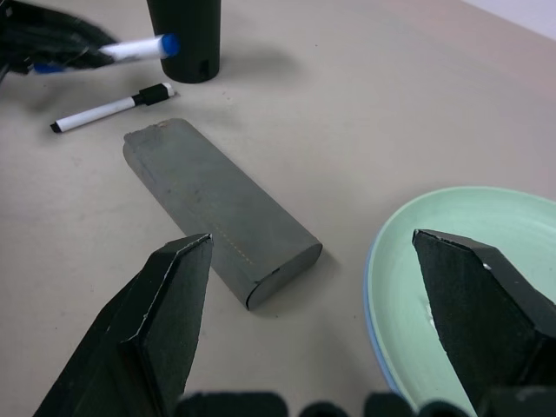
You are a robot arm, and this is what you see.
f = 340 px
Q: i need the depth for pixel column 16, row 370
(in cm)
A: 16.7 cm or so.
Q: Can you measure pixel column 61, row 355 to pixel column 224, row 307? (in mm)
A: Around 86 mm, point to point.
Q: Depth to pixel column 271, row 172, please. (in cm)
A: Looks like 27.2 cm.
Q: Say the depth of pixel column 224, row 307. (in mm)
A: Maybe 198 mm.
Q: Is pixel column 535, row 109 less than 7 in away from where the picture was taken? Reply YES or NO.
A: NO
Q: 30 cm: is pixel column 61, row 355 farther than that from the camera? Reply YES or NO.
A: NO
